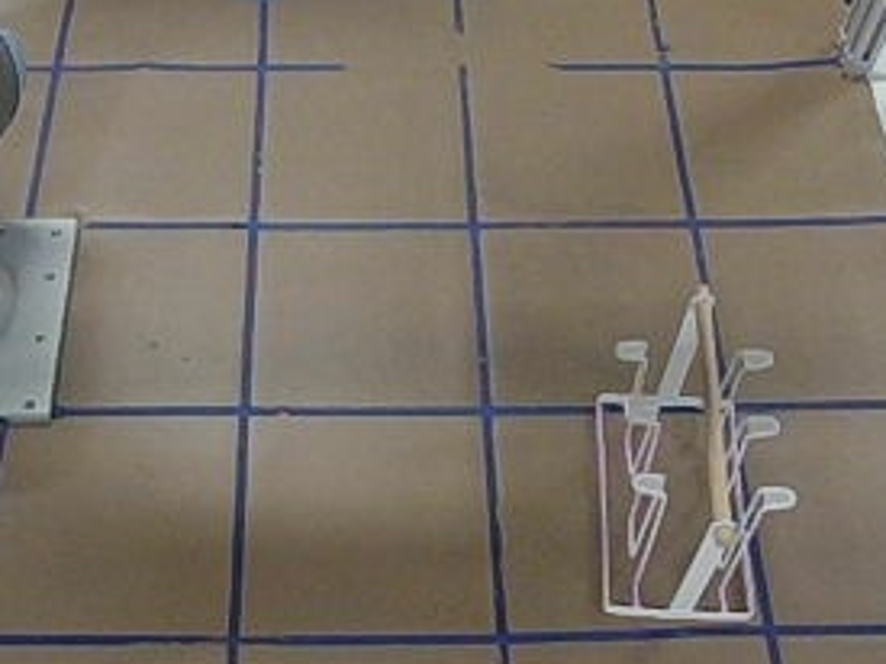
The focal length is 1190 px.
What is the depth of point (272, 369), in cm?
120.3
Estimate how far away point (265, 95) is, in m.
1.395
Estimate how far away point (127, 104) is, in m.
1.386
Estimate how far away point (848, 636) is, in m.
1.058
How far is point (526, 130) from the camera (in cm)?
136.5
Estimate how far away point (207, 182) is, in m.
1.334
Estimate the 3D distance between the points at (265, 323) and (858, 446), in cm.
59.9
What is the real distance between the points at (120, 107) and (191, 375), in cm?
39.1
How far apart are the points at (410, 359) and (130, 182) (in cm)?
39.1
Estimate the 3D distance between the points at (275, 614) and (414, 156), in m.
0.575
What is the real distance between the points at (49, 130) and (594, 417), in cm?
70.5
